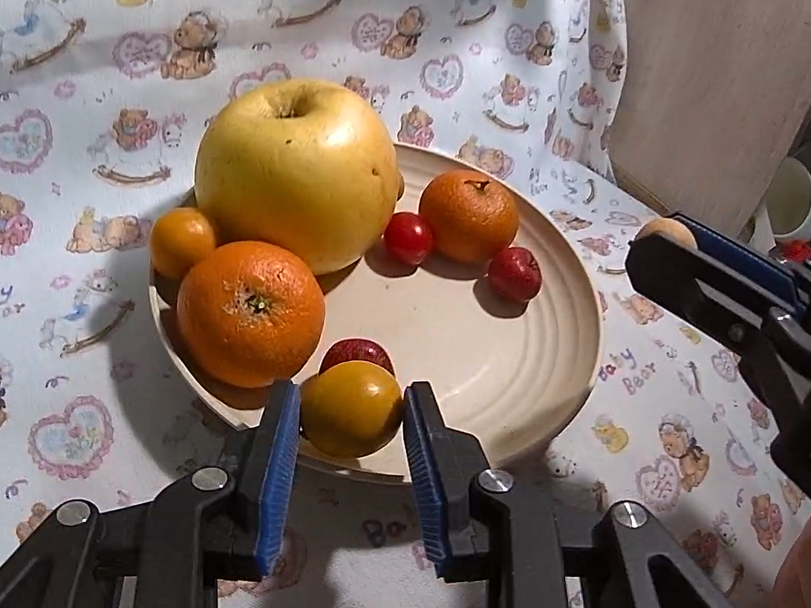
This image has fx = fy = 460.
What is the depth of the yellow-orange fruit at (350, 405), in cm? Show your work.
Actual span ≈ 2.6 cm
Endpoints: (337, 365), (366, 455)
Span in pixels = √((366 − 337)² + (455 − 365)²) = 95 px
Depth = focal length × actual span ÷ span in pixels = 460 × 2.6 ÷ 95 = 12.6 cm
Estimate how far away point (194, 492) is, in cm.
7.3
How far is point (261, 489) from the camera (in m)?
0.076
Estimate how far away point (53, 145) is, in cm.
18.6
